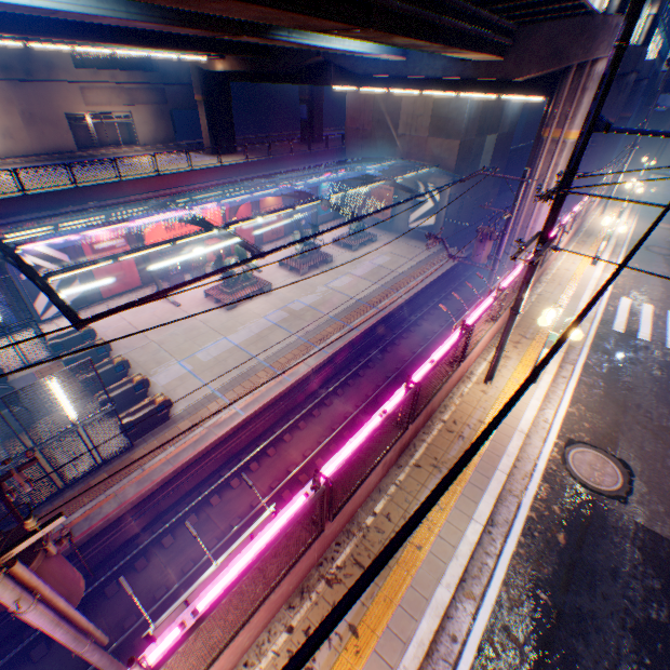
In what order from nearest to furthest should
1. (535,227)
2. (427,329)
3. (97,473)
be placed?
(97,473) < (535,227) < (427,329)

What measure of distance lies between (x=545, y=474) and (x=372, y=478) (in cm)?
410

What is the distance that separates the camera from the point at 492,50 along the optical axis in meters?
15.6

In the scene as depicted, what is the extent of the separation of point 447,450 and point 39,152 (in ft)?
147

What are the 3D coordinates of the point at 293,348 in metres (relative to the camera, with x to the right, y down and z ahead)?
(-2.42, 0.79, 20.24)

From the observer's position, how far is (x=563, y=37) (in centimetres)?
1504

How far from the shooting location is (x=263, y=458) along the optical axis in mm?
15731

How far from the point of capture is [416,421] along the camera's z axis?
7512 mm

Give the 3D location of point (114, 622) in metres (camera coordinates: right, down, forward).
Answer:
(-6.90, 9.00, 10.91)

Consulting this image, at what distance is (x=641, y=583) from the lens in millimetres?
5984

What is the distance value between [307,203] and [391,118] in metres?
18.0

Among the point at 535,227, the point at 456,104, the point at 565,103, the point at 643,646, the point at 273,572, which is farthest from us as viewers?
the point at 456,104

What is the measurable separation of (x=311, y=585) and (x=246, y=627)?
1.33 meters

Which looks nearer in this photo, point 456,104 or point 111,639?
point 111,639

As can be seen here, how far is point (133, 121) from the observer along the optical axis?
3822cm

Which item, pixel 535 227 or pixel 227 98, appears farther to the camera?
pixel 227 98

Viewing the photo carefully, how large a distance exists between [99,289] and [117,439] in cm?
1280

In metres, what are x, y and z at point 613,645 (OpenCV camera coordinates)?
(4.26, 4.76, 5.30)

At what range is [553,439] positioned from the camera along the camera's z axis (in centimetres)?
839

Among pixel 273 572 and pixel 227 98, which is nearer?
pixel 273 572

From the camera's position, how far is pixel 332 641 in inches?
200

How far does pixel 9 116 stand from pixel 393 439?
44.3 metres

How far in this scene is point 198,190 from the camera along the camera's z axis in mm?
24532
